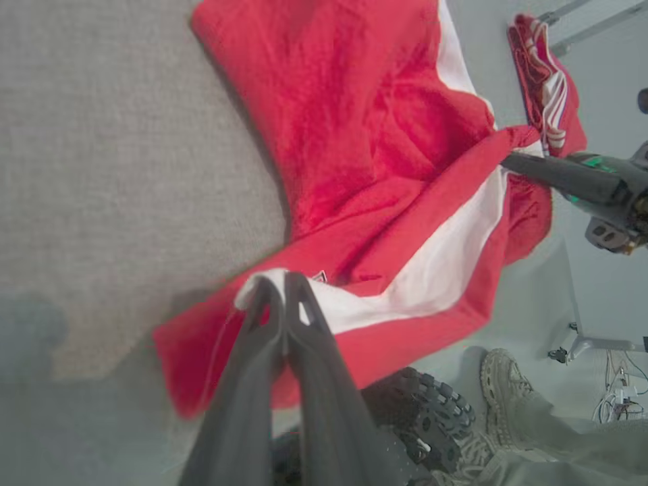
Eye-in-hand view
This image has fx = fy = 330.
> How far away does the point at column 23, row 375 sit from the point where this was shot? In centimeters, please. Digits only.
11.1
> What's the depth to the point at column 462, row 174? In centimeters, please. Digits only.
23.9
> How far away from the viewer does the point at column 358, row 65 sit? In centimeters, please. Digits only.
17.4
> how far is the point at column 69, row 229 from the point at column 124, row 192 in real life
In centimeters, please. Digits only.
2.6
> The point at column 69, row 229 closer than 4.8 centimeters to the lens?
no
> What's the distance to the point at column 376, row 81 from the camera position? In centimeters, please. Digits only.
18.4
